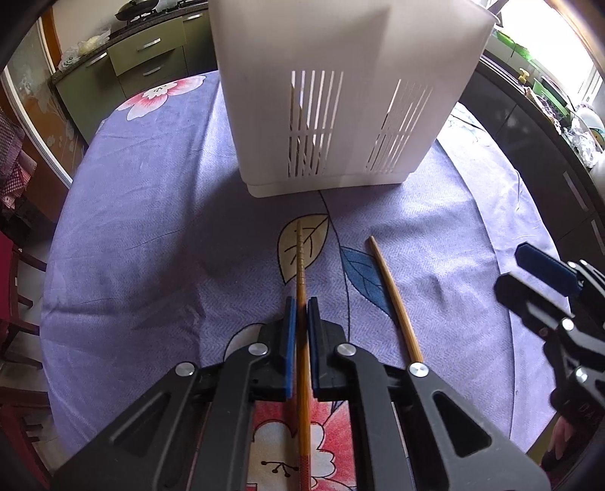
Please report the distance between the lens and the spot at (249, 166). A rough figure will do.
It's 0.13 metres away.
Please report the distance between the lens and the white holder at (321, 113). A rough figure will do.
It's 0.10 metres away.
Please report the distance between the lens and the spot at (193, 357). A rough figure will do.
It's 0.12 metres away.
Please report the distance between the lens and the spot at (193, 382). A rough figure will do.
It's 0.06 metres away.
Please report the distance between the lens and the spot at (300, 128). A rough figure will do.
It's 0.11 metres away.
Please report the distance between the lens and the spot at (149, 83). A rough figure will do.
It's 1.00 metres away.
